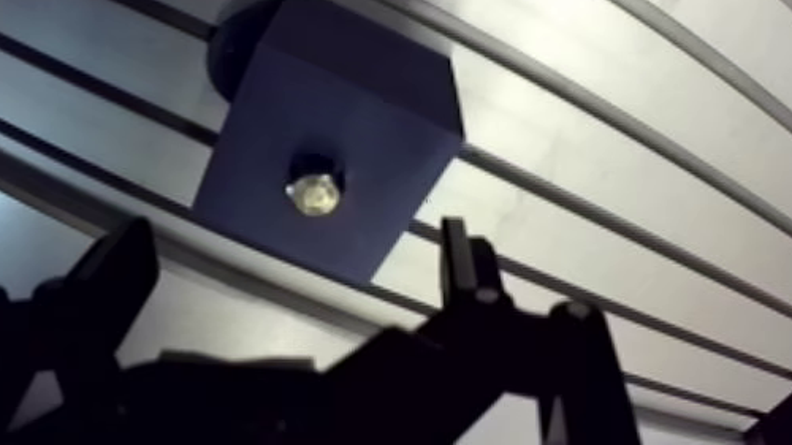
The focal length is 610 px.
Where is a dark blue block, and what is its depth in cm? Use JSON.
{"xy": [339, 92], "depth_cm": 19.1}
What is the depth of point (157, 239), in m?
0.316
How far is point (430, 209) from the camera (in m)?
0.300
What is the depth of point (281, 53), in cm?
18.4
